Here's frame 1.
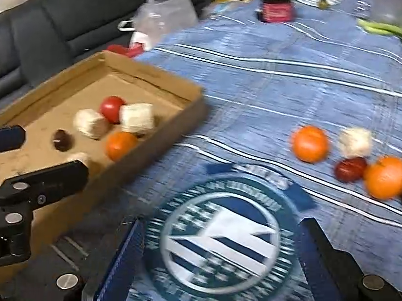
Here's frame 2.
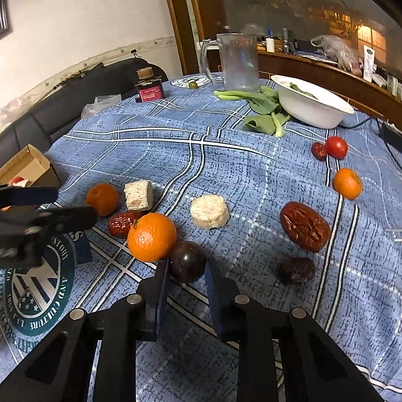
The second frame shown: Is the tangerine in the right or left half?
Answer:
left
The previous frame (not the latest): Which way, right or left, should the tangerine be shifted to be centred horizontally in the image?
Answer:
left
